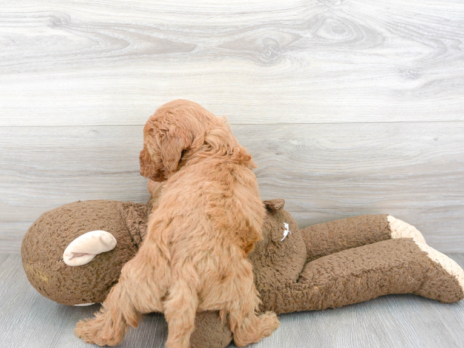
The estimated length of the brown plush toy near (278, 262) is 24.6 in.
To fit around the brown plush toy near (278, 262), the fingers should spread 8.4 in.
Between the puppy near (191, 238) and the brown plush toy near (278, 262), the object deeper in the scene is the brown plush toy.
